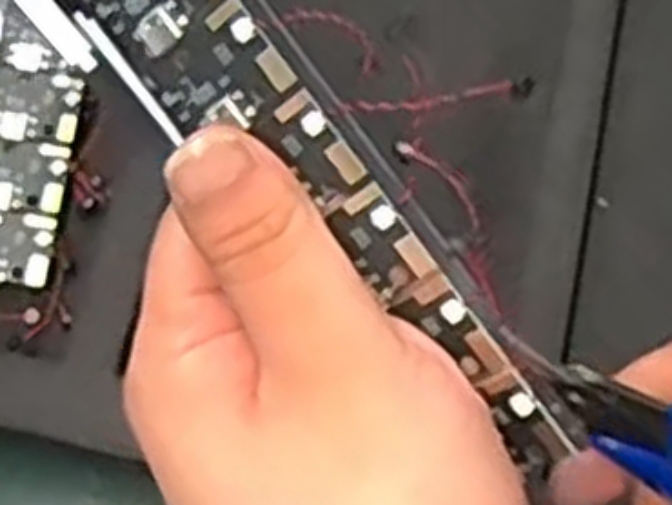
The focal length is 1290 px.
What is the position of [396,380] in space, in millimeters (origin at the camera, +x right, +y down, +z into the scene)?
(11, 23, 234)

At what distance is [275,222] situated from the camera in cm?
23.8

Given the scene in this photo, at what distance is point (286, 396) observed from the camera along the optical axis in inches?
9.26

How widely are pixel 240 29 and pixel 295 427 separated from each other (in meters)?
0.07

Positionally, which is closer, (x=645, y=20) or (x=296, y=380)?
(x=296, y=380)

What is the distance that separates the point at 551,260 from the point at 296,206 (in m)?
0.14

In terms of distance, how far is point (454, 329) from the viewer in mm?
251

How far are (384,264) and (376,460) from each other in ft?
0.13

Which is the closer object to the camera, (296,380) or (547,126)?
(296,380)

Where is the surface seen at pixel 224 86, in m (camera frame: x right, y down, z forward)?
(-0.022, -0.033, 0.250)

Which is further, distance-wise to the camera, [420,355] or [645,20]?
[645,20]

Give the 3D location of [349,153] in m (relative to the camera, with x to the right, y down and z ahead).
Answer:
(0.003, -0.019, 0.245)

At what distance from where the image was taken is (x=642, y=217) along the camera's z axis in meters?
0.39

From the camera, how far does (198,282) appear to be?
253 millimetres

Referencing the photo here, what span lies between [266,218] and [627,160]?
7.24 inches

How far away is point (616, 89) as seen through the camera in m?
0.40

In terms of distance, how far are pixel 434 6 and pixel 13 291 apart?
16.3cm

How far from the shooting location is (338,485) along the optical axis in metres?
0.23

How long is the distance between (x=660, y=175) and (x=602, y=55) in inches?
1.59

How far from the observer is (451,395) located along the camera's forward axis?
24.0cm

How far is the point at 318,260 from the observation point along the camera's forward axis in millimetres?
239
